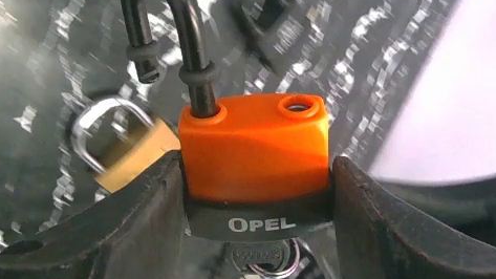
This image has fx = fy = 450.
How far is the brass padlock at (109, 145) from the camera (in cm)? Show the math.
Physical size ≈ 5.6 cm
Edges: (87, 163), (148, 116)
Size in pixels = √((148 - 87)² + (163 - 116)²) = 77 px
Depth = focal length · physical size / size in pixels = 450 · 5.6 / 77 = 32.7 cm
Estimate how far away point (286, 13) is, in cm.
38.0
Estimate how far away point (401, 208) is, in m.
0.097
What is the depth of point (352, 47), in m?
0.535
